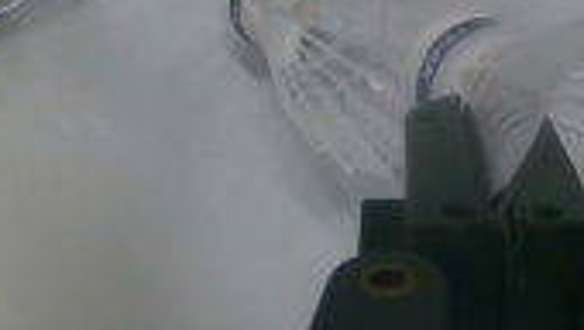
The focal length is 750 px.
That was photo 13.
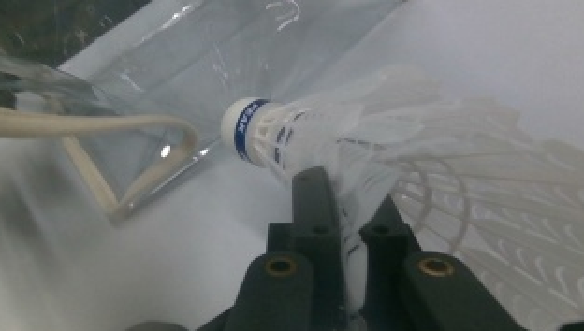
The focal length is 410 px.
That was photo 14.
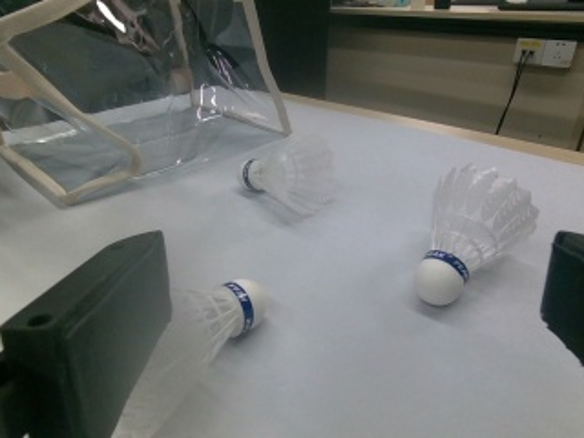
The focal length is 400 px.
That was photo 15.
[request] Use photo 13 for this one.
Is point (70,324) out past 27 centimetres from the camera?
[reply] no
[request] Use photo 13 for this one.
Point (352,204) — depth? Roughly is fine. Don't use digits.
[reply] nineteen centimetres
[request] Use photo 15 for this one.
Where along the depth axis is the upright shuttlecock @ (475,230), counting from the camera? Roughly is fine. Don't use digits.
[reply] twenty-one centimetres
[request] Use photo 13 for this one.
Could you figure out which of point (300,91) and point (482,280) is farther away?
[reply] point (300,91)
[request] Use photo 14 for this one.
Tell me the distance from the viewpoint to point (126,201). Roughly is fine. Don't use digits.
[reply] twenty-three centimetres
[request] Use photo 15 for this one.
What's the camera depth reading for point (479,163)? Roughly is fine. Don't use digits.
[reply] thirty-seven centimetres
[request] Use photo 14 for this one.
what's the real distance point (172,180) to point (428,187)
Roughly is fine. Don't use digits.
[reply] fifteen centimetres
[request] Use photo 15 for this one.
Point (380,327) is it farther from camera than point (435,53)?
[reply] no
